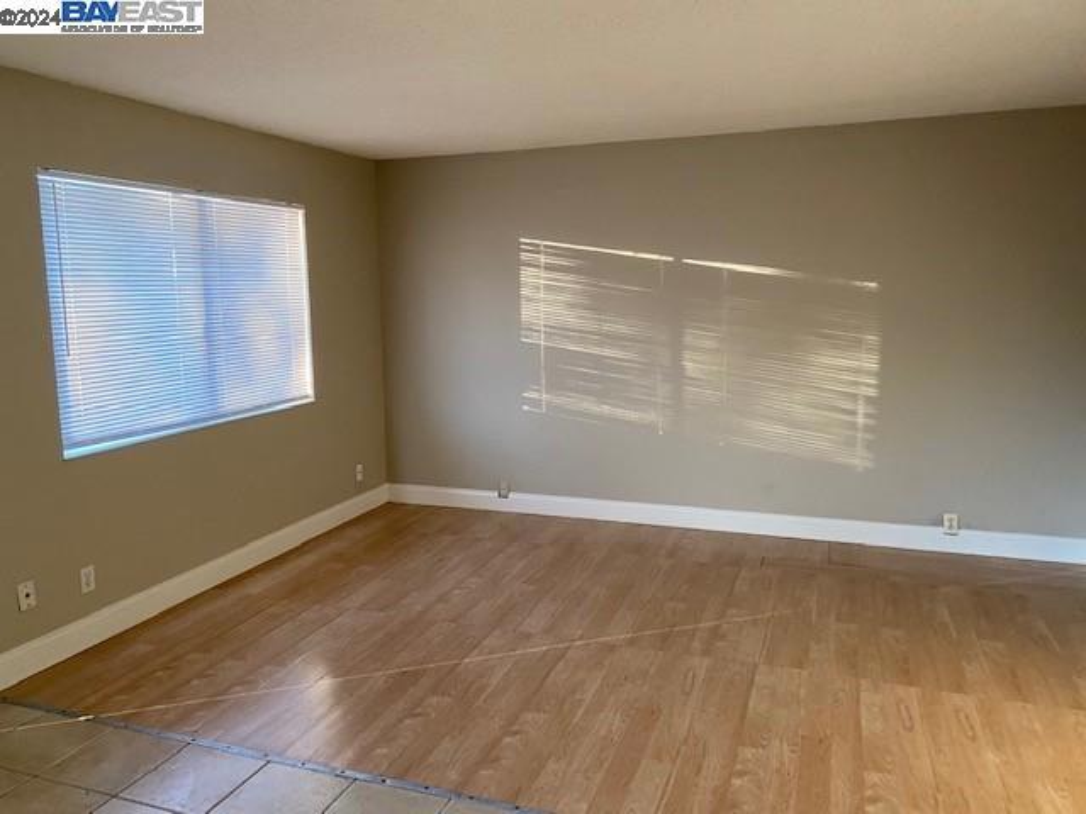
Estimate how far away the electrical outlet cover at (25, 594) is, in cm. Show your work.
Opposite edges: (25, 581), (28, 610)
Actual size ~ 11.6 cm
Size in the image = sqrt((28 - 25)**2 + (610 - 581)**2) = 29 px
Focal length ~ 780 px
Depth = focal length * actual size / size in the image = 780 * 11.6 / 29 = 312.0 cm
